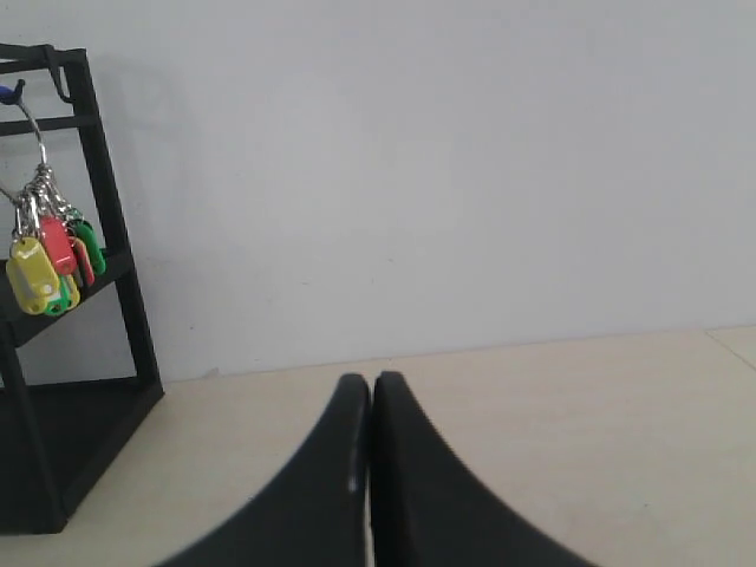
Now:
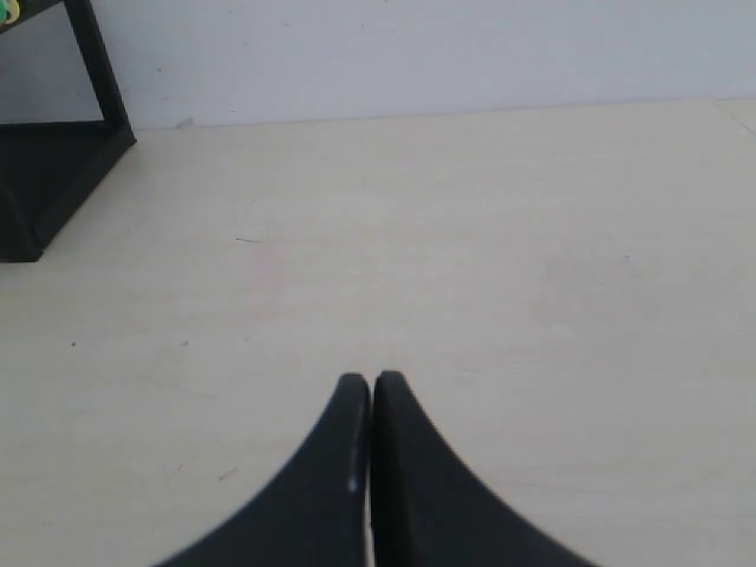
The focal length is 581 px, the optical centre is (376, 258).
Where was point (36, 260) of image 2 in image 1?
[60, 531]
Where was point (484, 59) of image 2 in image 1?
[483, 304]
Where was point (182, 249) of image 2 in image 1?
[203, 512]
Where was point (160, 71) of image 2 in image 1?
[192, 329]
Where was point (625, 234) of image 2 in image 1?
[639, 479]
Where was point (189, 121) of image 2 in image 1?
[215, 371]
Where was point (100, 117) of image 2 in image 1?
[134, 373]
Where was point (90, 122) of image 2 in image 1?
[124, 378]
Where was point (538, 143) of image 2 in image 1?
[542, 381]
